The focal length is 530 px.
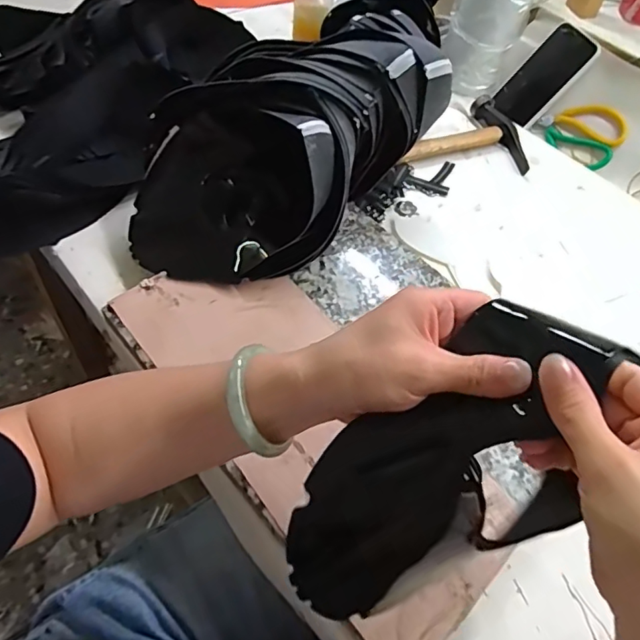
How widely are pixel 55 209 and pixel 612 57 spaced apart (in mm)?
746

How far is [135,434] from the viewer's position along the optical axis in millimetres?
337

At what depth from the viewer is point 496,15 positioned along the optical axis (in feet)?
2.26

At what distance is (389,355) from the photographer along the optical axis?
28.5 cm

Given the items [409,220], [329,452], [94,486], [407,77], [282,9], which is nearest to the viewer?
[329,452]

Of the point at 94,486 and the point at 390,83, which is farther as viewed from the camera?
the point at 390,83

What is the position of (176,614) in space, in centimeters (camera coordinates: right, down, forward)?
(-11.3, 23.2, 45.9)

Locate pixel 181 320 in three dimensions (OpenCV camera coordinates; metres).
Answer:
(-0.127, -0.001, 0.504)

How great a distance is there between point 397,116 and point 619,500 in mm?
423

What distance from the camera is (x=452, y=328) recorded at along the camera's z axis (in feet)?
0.99

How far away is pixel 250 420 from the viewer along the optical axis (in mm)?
314

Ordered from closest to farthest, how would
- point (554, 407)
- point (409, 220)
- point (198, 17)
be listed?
1. point (554, 407)
2. point (409, 220)
3. point (198, 17)

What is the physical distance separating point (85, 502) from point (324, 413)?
0.17m

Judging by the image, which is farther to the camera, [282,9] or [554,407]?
[282,9]

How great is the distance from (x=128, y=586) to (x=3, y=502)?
0.598 feet

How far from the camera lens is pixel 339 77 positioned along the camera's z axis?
0.51m

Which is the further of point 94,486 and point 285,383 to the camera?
point 94,486

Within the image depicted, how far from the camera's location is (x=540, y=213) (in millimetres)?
635

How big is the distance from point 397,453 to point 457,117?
59.2 centimetres

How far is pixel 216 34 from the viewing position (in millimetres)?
740

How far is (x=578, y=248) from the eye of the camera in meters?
0.60

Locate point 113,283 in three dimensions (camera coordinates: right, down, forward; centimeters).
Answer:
(-20.7, -3.9, 54.9)

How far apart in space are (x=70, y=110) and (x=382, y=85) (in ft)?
1.24
